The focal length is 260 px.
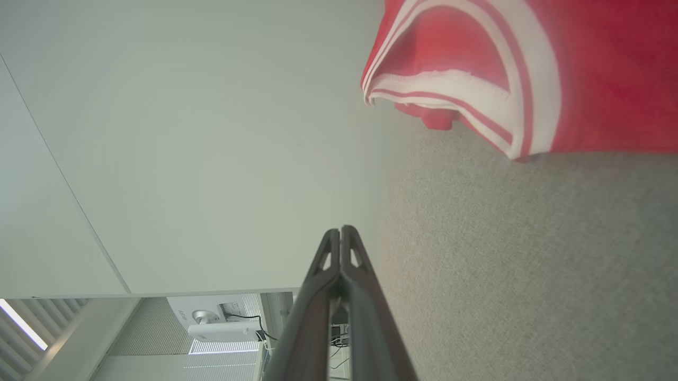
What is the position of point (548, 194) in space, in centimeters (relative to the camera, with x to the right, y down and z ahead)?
(11.0, 0.2, 13.3)

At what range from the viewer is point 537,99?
0.363 feet

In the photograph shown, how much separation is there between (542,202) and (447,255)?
0.367 feet

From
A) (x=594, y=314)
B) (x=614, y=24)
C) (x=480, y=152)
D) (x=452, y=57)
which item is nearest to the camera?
(x=614, y=24)

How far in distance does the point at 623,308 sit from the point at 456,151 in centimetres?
13.9

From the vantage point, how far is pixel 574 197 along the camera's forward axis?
0.120 m

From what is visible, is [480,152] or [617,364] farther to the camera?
[480,152]

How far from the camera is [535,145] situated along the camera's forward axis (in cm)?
11.4

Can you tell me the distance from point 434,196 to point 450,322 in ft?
0.385

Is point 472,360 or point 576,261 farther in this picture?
point 472,360

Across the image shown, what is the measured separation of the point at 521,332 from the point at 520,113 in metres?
0.131

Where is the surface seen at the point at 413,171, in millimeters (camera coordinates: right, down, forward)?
(89, -21, 307)

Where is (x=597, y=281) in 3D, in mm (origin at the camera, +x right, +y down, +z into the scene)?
(116, 41, 111)

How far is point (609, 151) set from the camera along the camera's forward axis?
0.339 feet

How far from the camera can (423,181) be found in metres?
0.280

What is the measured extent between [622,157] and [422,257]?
21.1cm

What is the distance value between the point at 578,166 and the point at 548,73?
46mm

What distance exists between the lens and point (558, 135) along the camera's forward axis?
0.353 feet

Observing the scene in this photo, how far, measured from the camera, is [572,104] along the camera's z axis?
0.103m

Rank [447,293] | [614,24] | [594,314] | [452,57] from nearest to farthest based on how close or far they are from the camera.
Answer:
[614,24] → [594,314] → [452,57] → [447,293]

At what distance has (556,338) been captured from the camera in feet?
0.436

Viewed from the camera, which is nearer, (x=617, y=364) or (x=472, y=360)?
(x=617, y=364)

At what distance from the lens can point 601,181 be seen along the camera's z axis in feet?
0.353
